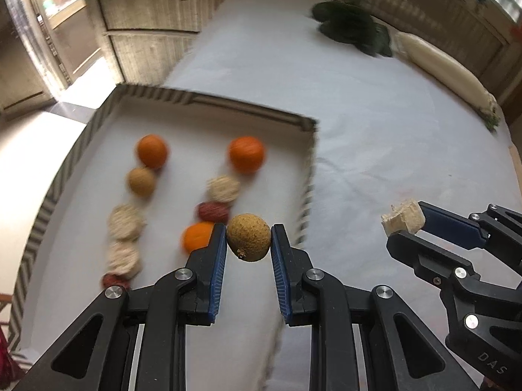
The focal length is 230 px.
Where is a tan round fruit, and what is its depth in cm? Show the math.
Location: (249, 233)
Opposite edges: (248, 213), (248, 261)
Size in the image = 261 - 213 = 48 px
Real size ≈ 2.4 cm
Depth = focal length · real size / size in the image = 230 · 2.4 / 48 = 11.5 cm
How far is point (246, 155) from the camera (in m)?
0.192
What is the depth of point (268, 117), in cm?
21.6
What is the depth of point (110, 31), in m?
0.729
